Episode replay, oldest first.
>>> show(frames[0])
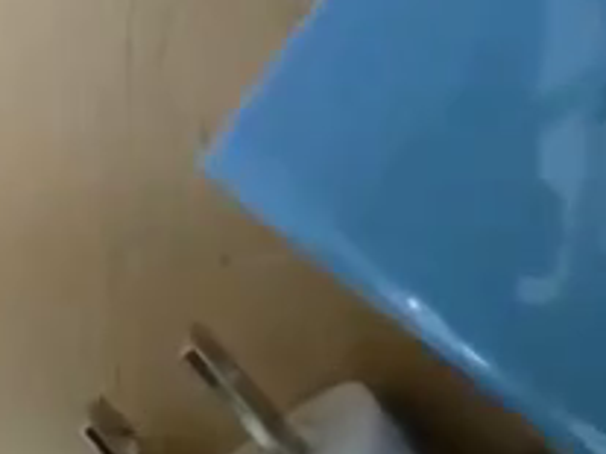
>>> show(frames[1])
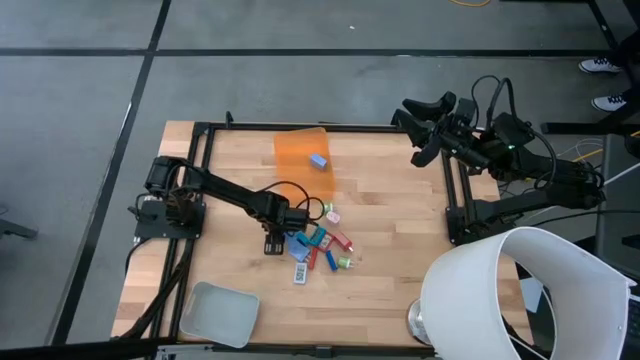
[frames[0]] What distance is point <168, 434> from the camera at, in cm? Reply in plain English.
The depth of point <168, 434> is 10.4 cm.

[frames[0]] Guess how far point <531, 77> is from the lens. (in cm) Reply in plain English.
Along the camera's viewing axis, point <531, 77> is 7.0 cm out.

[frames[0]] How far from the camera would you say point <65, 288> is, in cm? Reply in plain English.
Point <65, 288> has a depth from the camera of 10.0 cm.

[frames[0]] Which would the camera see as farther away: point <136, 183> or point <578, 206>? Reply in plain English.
Of point <136, 183> and point <578, 206>, the camera is farther from point <136, 183>.

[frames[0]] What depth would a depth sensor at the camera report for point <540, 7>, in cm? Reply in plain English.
From the look of it, point <540, 7> is 6.9 cm from the camera.

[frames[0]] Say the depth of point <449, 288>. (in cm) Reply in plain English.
Point <449, 288> appears at a camera distance of 7.4 cm.

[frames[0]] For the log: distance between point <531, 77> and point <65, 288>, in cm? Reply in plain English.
Straight-line distance, point <531, 77> to point <65, 288>: 5.4 cm.

